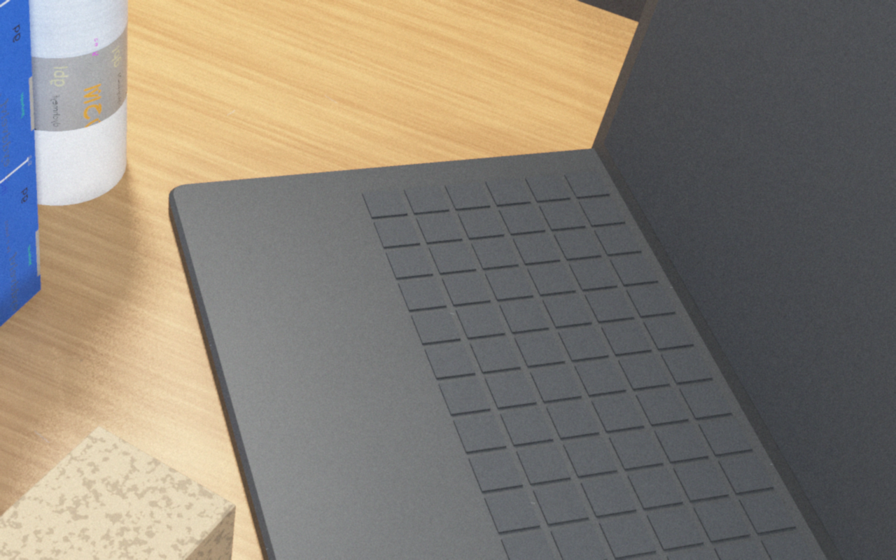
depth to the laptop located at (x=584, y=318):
66 centimeters.
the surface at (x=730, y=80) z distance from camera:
64 centimeters.
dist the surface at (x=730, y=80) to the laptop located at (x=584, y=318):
11 centimeters.
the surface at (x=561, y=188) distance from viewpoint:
72 centimeters.
